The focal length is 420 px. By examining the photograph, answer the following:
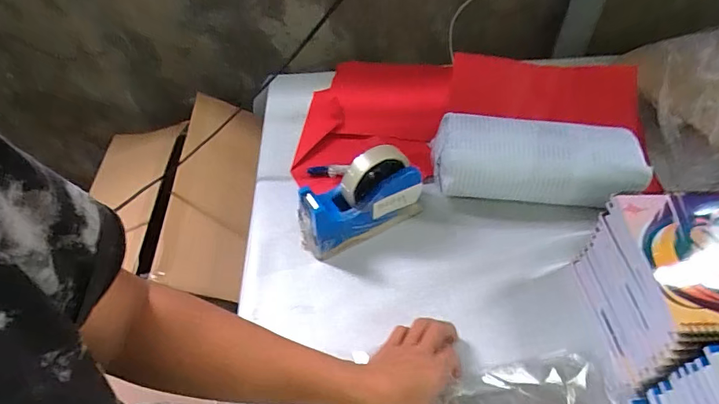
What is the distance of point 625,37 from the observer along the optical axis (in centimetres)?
87.0

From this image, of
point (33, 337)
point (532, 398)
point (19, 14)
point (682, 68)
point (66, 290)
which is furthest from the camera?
point (19, 14)

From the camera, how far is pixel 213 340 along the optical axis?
347 mm

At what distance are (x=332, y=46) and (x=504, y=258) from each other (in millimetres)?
566

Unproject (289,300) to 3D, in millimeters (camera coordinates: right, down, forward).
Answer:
(-83, 117, 504)

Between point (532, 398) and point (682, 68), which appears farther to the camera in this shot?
point (682, 68)

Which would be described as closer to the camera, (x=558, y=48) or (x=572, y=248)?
(x=572, y=248)

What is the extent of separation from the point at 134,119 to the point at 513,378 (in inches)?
37.86

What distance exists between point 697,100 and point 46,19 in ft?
3.623

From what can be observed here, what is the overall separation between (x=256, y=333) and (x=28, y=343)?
0.585 feet

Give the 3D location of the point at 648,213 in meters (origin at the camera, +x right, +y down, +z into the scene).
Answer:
(0.292, 0.012, 0.427)

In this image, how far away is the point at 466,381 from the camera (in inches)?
17.16

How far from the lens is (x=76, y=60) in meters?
0.873

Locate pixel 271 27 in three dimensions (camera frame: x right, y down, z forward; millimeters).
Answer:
(-173, -341, 828)

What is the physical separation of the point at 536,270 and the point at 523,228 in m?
0.067

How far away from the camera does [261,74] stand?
87.0cm

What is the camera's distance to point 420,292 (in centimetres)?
50.4

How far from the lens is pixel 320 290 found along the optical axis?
0.511 meters

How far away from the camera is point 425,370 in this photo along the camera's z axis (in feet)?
1.294

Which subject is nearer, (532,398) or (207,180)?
(532,398)

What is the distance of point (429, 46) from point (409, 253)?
496 mm

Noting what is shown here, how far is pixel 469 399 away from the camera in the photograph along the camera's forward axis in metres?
0.430

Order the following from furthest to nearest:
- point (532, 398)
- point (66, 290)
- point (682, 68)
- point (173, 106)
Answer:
point (173, 106), point (682, 68), point (532, 398), point (66, 290)
